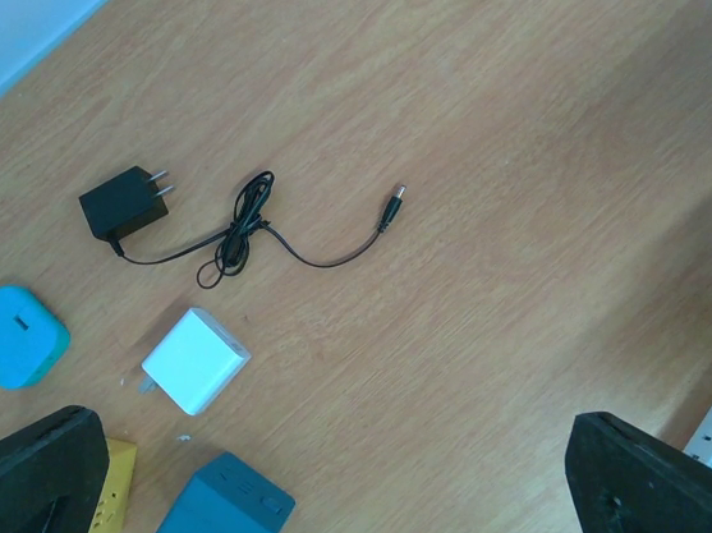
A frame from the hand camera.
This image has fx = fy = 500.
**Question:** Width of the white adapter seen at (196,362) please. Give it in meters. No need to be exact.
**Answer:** 0.06 meters

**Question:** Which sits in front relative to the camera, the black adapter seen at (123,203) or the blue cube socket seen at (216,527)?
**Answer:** the blue cube socket

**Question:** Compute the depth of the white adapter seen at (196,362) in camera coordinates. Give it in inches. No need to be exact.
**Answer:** 13 inches

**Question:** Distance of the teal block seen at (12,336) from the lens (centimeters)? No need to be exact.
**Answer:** 35 centimeters

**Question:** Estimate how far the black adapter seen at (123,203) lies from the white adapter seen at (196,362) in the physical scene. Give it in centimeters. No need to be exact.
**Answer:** 12 centimeters

